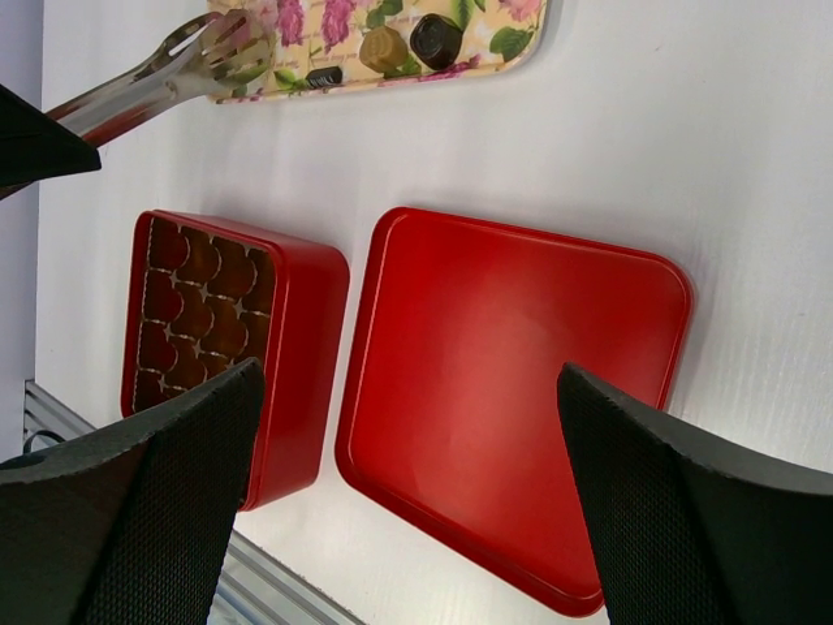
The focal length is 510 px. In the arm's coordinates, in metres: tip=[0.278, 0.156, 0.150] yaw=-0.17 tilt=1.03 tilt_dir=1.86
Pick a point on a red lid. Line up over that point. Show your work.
Red lid: at (475, 309)
Spot straight below the gripper: (572, 349)
Offset right in the image ≈ -0.056 m
Offset up in the image ≈ 0.020 m
Image right, in the arm's axes = (cos(yaw), sin(yaw)) = (cos(-0.17), sin(-0.17)) = (0.986, -0.169)
Image up, in the arm's axes = (-sin(yaw), cos(yaw)) = (0.169, 0.986)
Move = offset right × image right + offset up × image up = -0.056 × (0.986, -0.169) + 0.020 × (0.169, 0.986) = (-0.052, 0.029) m
New position = tip + move = (0.278, 0.156) + (-0.052, 0.029) = (0.226, 0.185) m
Distance to move = √((-0.052)² + 0.029²) = 0.060 m
Lined up to begin with (within 0.02 m)? 0.060 ≥ 0.02, so no
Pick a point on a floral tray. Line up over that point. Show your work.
Floral tray: at (322, 33)
Spot straight below the gripper: (572, 349)
Offset right in the image ≈ -0.170 m
Offset up in the image ≈ 0.210 m
Image right, in the arm's axes = (cos(yaw), sin(yaw)) = (cos(-0.17), sin(-0.17)) = (0.986, -0.169)
Image up, in the arm's axes = (-sin(yaw), cos(yaw)) = (0.169, 0.986)
Move = offset right × image right + offset up × image up = -0.170 × (0.986, -0.169) + 0.210 × (0.169, 0.986) = (-0.132, 0.236) m
New position = tip + move = (0.278, 0.156) + (-0.132, 0.236) = (0.146, 0.392) m
Distance to move = √((-0.132)² + 0.236²) = 0.270 m
Lined up to begin with (within 0.02 m)? 0.270 ≥ 0.02, so no
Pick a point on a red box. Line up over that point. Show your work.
Red box: at (227, 292)
Spot straight below the gripper: (572, 349)
Offset right in the image ≈ -0.230 m
Offset up in the image ≈ 0.033 m
Image right, in the arm's axes = (cos(yaw), sin(yaw)) = (cos(-0.17), sin(-0.17)) = (0.986, -0.169)
Image up, in the arm's axes = (-sin(yaw), cos(yaw)) = (0.169, 0.986)
Move = offset right × image right + offset up × image up = -0.230 × (0.986, -0.169) + 0.033 × (0.169, 0.986) = (-0.221, 0.071) m
New position = tip + move = (0.278, 0.156) + (-0.221, 0.071) = (0.057, 0.227) m
Distance to move = √((-0.221)² + 0.071²) = 0.232 m
Lined up to begin with (within 0.02 m)? 0.232 ≥ 0.02, so no
